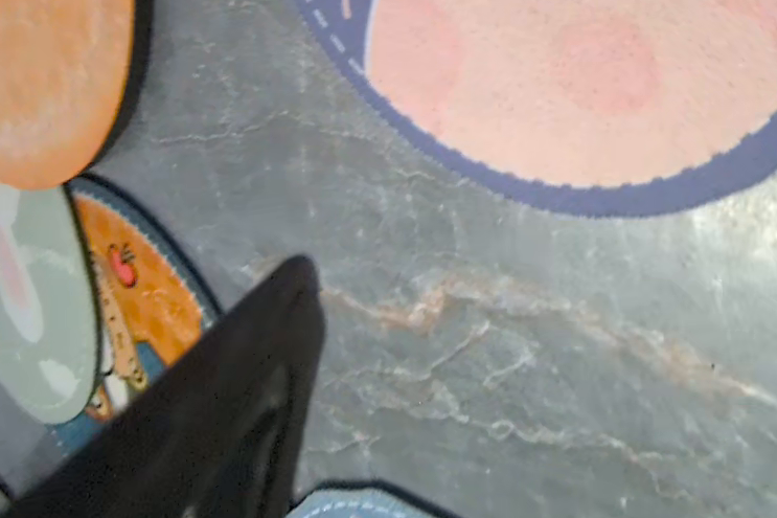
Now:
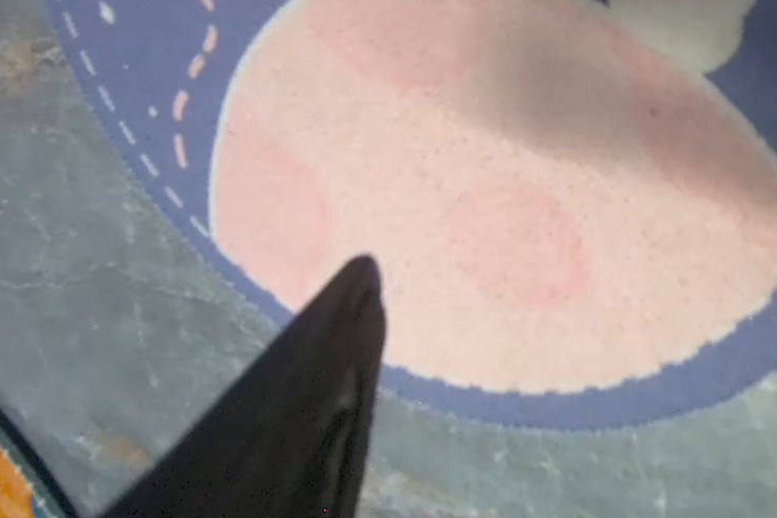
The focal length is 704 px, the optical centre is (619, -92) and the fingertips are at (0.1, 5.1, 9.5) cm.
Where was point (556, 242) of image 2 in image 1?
[635, 59]
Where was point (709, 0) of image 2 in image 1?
out of view
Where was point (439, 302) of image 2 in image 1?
[542, 116]
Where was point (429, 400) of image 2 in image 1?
[529, 200]
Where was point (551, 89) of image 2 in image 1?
out of view
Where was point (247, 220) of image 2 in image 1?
[395, 58]
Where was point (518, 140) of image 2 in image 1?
out of view
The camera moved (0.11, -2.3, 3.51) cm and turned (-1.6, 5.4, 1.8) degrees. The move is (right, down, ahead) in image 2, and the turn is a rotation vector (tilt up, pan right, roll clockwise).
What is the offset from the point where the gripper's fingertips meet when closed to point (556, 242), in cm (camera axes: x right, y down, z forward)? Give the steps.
In image 1: (635, 59)
Lens distortion: small
Without the rotation = (635, 59) rotated by (1.6, -5.4, -1.8) degrees = (573, 39)
Disparity in y = 39 - 242 = -203 px
Pixels from centre = 39 - (-92) = 131 px
Depth = (focal length * move down - pixels from centre * move ahead) / disparity = (704 * (-2.3) - 131 * 3.51) / (-203) = (-1619.2 - 459.81) / (-203) = -2079.01 / (-203) = 10.2 cm
Right of the camera ~ -0.9 cm
Down from the camera ~ 4.5 cm
From the fingertips = (right, down, depth) - fingertips = (-0.9, 4.5, 10.2) - (0.1, 5.1, 9.5) = (-1.0, -0.6, 0.7) cm
Is that point where the fingertips would close? maybe
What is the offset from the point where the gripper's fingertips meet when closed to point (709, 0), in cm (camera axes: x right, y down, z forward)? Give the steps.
In image 1: out of view, so can't triangulate
Depth by eye ~ 9.3 cm
Right of the camera = (x - centre x) * depth / focal length = (709 - 619) * 9.3 / 704 = 1.2 cm
Down from the camera = (y - centre y) * depth / focal length = (0 - (-92)) * 9.3 / 704 = 1.2 cm
From the fingertips = (right, down, depth) - fingertips = (1.2, 1.2, 9.3) - (0.1, 5.1, 9.5) = (1.1, -3.9, -0.2) cm
Is that point where the fingertips would close? no
